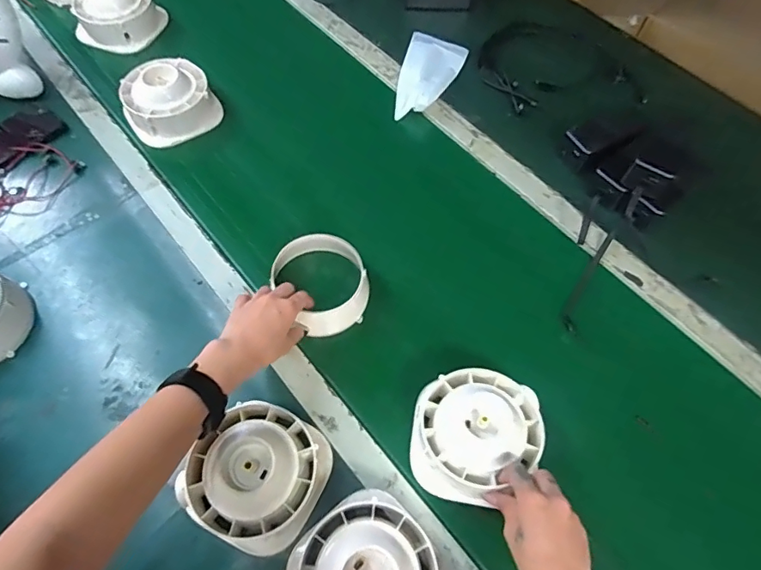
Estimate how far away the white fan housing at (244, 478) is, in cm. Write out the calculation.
Edges: (295, 414), (218, 537)
Real size ≈ 14.8 cm
Size in the image = √((295 - 218)² + (537 - 414)²) = 145 px
Focal length ≈ 490 px
Depth = focal length · real size / size in the image = 490 · 14.8 / 145 = 50.0 cm
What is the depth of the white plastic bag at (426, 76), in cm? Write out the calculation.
Edges: (427, 34), (397, 120)
Real size ≈ 15.5 cm
Size in the image = √((427 - 397)² + (120 - 34)²) = 91 px
Depth = focal length · real size / size in the image = 490 · 15.5 / 91 = 83.5 cm
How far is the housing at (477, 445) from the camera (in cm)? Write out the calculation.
Edges: (476, 367), (476, 506)
Real size ≈ 15.2 cm
Size in the image = 506 - 367 = 139 px
Depth = focal length · real size / size in the image = 490 · 15.2 / 139 = 53.6 cm
